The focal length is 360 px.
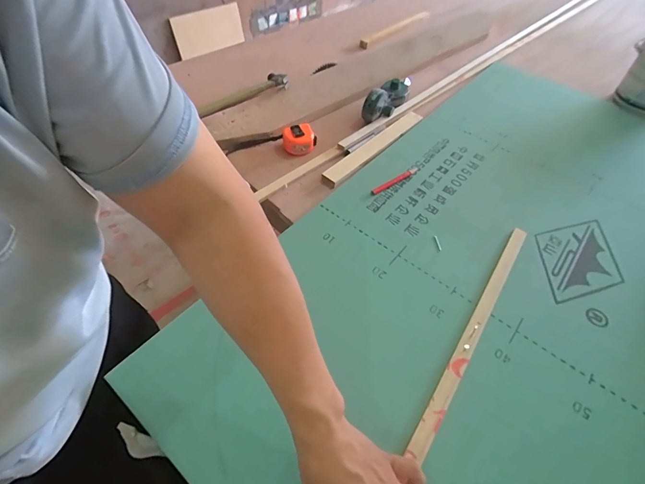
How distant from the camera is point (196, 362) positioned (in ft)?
1.480

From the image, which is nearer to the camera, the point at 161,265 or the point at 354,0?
the point at 161,265

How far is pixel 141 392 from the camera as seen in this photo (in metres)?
0.432

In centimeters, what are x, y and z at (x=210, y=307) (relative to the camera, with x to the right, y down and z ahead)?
(-10.2, 6.0, 32.8)

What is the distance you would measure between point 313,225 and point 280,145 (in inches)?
8.78

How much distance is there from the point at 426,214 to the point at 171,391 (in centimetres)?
48.8

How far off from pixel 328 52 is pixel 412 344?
1.278 m

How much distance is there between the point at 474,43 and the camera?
1.387 metres

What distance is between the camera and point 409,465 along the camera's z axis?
1.195 feet

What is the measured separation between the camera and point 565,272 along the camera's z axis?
0.591 m

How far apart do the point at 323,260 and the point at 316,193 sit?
14.7 cm

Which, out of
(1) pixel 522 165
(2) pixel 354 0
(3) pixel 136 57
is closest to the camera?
(3) pixel 136 57

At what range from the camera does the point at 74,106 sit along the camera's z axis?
0.202m

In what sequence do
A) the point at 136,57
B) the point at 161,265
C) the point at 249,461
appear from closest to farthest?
1. the point at 136,57
2. the point at 249,461
3. the point at 161,265

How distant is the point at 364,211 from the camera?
0.644 meters

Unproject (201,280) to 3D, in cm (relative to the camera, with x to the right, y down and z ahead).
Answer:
(-10.1, 3.2, 30.2)

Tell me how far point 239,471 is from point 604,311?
1.827 feet

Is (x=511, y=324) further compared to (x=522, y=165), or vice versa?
(x=522, y=165)

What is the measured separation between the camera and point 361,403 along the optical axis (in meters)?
0.480

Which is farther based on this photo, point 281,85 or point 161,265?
point 161,265

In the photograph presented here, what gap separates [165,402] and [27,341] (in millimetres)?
202

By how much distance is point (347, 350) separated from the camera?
0.513 meters

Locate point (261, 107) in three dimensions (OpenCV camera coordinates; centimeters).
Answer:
(-13.9, -30.9, 82.5)
